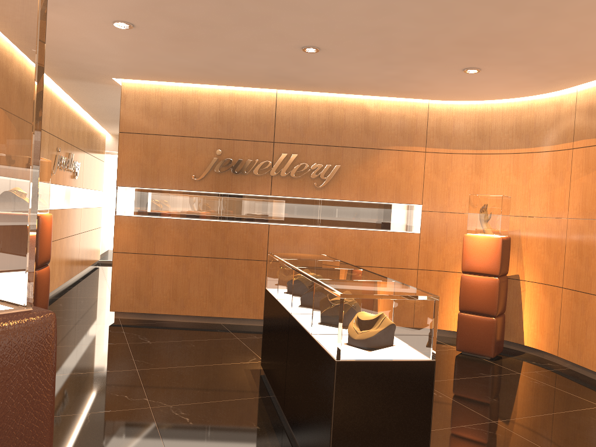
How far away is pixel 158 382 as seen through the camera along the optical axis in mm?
4778

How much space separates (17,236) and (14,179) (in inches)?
3.2

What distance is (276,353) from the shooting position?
178 inches

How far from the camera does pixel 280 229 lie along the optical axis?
7.25 metres

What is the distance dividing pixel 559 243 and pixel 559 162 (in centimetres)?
100

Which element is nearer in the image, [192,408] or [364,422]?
[364,422]

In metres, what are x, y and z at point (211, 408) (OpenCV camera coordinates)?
(-0.71, 1.52, 4.24)

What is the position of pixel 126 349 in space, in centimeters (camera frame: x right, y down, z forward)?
(-192, 141, 577)

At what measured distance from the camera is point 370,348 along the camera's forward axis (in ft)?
9.53

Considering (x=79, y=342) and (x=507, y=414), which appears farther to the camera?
(x=79, y=342)

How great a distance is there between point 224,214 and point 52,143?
3043 mm

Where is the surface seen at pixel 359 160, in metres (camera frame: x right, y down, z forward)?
(0.87, -0.89, 7.26)

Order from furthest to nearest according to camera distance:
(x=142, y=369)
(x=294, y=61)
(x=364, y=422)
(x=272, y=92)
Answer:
(x=272, y=92) > (x=294, y=61) > (x=142, y=369) > (x=364, y=422)

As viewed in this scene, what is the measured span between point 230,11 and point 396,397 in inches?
131

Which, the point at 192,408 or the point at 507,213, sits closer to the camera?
the point at 192,408

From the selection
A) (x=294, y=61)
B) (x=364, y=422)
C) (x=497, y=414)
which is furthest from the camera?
(x=294, y=61)

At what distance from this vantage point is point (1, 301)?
73 cm

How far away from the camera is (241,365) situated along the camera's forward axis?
544cm

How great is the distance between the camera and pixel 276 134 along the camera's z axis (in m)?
7.21

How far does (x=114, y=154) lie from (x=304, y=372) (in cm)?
1119

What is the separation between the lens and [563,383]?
18.0 feet

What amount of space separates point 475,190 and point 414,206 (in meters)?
0.85

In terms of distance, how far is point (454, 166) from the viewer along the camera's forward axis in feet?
23.8
